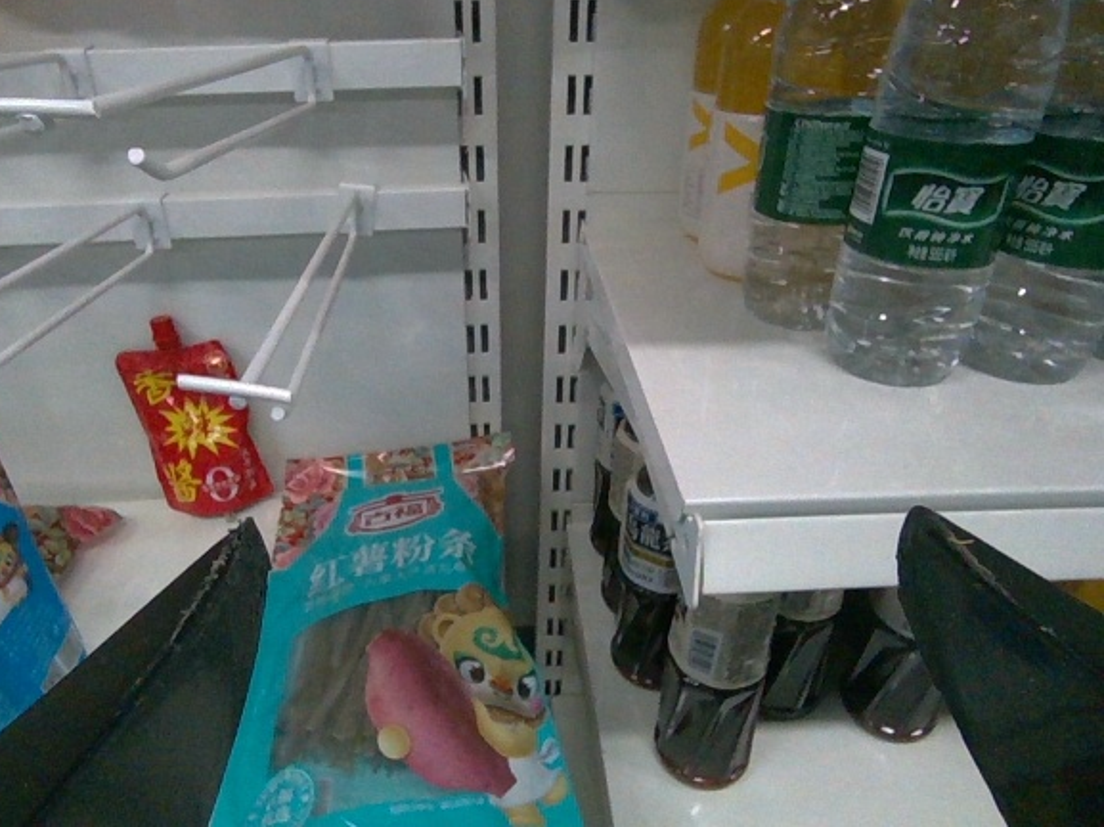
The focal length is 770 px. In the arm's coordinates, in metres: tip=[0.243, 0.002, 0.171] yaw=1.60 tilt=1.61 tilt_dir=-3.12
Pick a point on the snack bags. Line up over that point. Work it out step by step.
Snack bags: at (395, 655)
Spot straight below the gripper: below the image
Offset right in the image ≈ -0.078 m
Offset up in the image ≈ 0.261 m
Image right, in the arm's axes = (cos(yaw), sin(yaw)) = (cos(1.60), sin(1.60)) = (-0.029, 1.000)
Image up, in the arm's axes = (-sin(yaw), cos(yaw)) = (-1.000, -0.029)
Move = offset right × image right + offset up × image up = -0.078 × (-0.029, 1.000) + 0.261 × (-1.000, -0.029) = (-0.259, -0.086) m
New position = tip + move = (0.243, 0.002) + (-0.259, -0.086) = (-0.016, -0.084) m
Length of the move = √((-0.259)² + (-0.086)²) = 0.273 m
Lined up before moving (within 0.02 m)? 0.273 ≥ 0.02, so no
